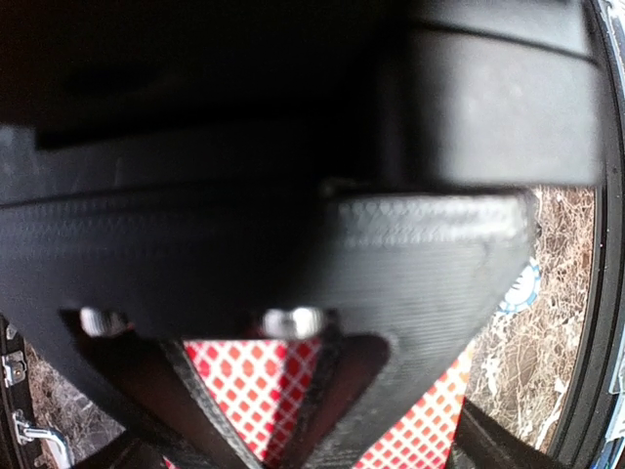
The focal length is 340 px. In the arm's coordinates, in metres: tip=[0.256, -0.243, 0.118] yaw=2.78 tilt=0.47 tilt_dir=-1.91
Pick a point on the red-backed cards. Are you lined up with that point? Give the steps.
Red-backed cards: at (257, 392)
Going straight down, the gripper lands at: (313, 334)
Error right in the image ≈ -0.011 m
Error up in the image ≈ 0.020 m, after correcting for the viewing angle (in raw pixels, the point is below the landing spot)
Image right, in the arm's axes = (cos(yaw), sin(yaw)) = (cos(2.78), sin(2.78)) = (-0.935, 0.354)
Image up, in the arm's axes = (-sin(yaw), cos(yaw)) = (-0.354, -0.935)
Move = error right × image right + error up × image up = -0.011 × (-0.935, 0.354) + 0.020 × (-0.354, -0.935) = (0.003, -0.023) m
Target = tip + move = (0.256, -0.243) + (0.003, -0.023) = (0.259, -0.266) m
Distance to move = √(0.003² + (-0.023)²) = 0.023 m
Lined up (within 0.02 m)? 0.023 ≥ 0.02, so no
